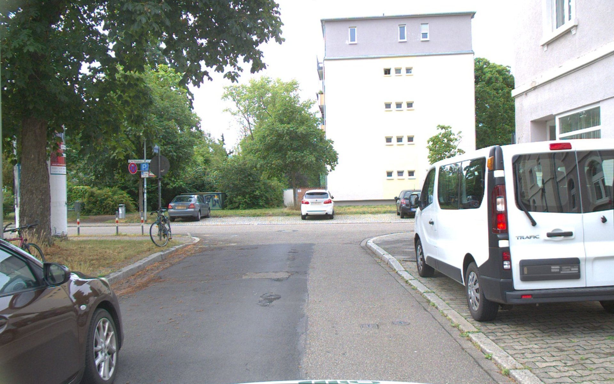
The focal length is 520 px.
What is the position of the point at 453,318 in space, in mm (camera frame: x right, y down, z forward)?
(1830, 1594, 6688)

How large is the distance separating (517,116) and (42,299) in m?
14.0

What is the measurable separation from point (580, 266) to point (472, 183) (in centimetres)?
161

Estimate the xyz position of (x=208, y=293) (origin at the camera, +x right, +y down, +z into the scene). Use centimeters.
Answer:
(-166, 159, 828)

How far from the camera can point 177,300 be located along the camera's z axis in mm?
7881

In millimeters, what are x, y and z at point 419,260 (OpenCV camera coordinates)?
(1972, 1250, 9513)

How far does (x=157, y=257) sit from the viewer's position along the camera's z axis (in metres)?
12.6

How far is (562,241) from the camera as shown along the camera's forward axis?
17.5 feet

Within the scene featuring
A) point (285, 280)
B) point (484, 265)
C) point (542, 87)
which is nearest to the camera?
point (484, 265)

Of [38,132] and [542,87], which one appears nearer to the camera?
[38,132]

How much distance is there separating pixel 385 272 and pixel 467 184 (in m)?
3.92

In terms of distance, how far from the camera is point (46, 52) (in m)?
11.0

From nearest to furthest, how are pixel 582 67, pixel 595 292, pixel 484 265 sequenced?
pixel 595 292 → pixel 484 265 → pixel 582 67

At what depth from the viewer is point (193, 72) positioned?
35.3ft

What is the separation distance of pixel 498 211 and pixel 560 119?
8.45 m

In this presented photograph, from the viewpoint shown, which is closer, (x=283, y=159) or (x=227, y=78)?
(x=227, y=78)

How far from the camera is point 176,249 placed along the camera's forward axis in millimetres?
14519

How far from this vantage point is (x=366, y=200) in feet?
144

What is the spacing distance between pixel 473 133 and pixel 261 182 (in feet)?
59.3

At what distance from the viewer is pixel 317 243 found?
15.5 m

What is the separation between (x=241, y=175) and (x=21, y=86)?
3154cm

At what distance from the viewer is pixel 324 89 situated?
43945mm

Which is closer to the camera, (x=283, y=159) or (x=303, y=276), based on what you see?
(x=303, y=276)
